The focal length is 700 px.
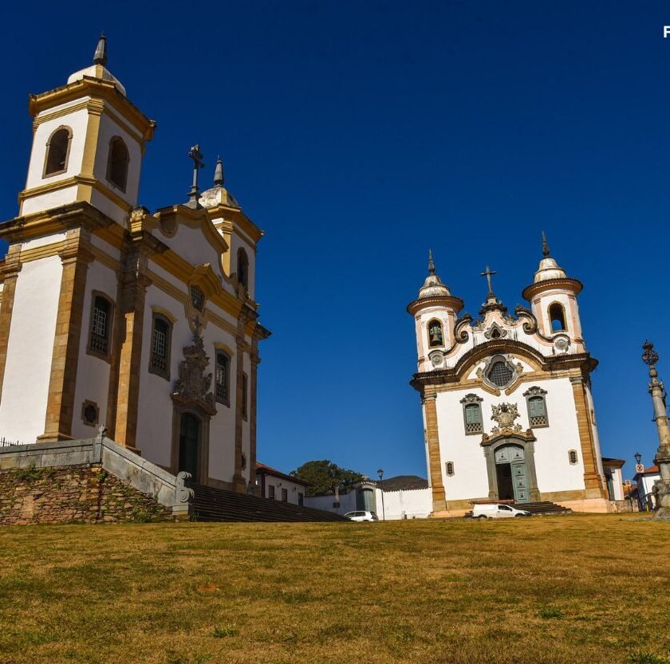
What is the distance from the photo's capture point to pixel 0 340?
20125 mm

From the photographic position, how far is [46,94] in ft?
76.2

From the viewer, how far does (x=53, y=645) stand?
5699 mm

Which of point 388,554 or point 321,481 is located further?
point 321,481

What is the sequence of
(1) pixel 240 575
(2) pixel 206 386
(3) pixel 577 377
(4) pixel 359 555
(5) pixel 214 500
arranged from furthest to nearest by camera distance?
(3) pixel 577 377 > (2) pixel 206 386 > (5) pixel 214 500 > (4) pixel 359 555 > (1) pixel 240 575

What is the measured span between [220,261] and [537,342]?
61.8ft

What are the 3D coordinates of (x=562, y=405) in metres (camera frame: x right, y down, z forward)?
(11.74, 3.78, 36.19)

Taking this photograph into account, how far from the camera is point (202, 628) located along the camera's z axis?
6.25m

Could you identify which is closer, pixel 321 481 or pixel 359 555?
pixel 359 555

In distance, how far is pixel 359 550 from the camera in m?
10.7

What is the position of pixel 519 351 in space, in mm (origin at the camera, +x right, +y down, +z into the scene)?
(9911, 1027, 37688)

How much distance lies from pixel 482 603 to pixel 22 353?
1636 cm

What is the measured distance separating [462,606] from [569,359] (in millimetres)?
31567

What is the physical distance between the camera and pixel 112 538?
38.9 ft

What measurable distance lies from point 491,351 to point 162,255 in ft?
69.6

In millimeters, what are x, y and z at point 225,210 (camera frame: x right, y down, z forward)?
(-4661, -5153, 29844)

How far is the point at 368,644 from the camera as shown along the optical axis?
5637 mm

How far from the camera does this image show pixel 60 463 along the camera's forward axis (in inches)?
666

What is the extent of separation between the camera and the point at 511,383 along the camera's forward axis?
3744 cm

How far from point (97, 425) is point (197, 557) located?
35.5 feet

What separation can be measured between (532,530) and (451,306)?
27.9 meters

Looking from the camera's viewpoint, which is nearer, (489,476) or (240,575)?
(240,575)

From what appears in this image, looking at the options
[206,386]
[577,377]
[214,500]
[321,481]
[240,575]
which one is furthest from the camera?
[321,481]
